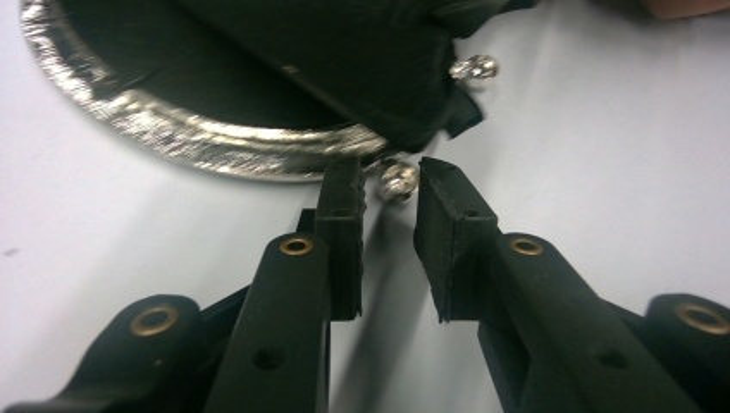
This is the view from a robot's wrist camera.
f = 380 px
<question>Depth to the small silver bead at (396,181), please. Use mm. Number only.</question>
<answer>103</answer>
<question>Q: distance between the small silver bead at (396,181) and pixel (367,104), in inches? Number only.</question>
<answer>0.9</answer>
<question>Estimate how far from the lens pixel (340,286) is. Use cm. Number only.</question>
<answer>7.5</answer>
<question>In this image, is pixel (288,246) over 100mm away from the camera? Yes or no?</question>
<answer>no</answer>
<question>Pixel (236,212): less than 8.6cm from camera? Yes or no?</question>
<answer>no</answer>
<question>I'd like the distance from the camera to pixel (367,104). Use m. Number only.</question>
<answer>0.106</answer>
